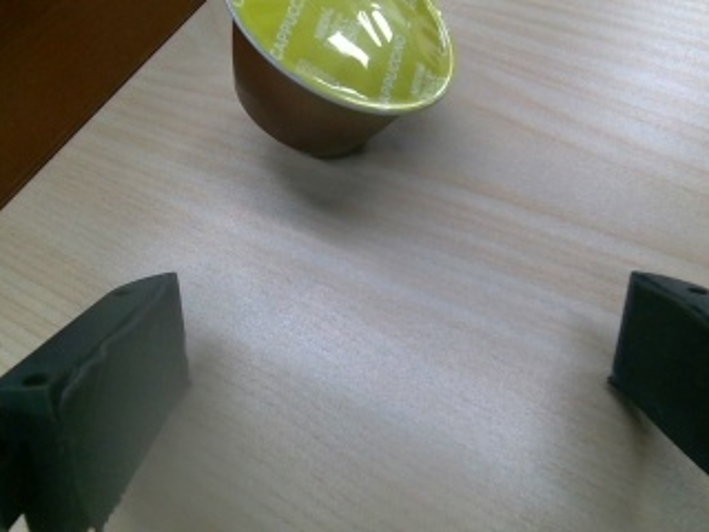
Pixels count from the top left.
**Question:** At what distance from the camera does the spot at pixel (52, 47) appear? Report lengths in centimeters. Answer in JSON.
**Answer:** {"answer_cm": 11.7}

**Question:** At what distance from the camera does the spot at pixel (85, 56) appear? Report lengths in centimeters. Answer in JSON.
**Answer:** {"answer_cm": 12.6}

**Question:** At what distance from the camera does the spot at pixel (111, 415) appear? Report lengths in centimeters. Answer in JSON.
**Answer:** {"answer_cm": 6.1}

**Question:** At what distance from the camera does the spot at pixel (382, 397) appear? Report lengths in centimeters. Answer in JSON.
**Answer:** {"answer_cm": 9.7}

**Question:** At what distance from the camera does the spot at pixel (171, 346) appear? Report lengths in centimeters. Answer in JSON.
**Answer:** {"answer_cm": 8.1}

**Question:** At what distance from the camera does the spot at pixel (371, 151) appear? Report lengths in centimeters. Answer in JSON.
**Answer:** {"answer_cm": 12.6}

